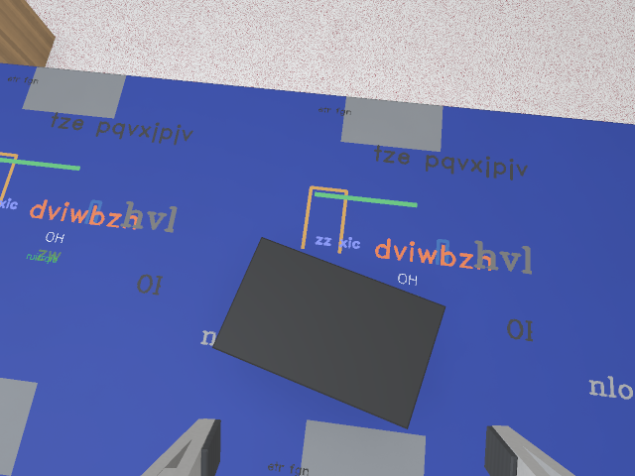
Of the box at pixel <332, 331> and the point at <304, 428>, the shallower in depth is the box at pixel <332, 331>.
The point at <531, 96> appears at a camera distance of 1.347 m.
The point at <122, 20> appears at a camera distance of 1.459 m.
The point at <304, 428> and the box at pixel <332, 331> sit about 0.086 m from each other.
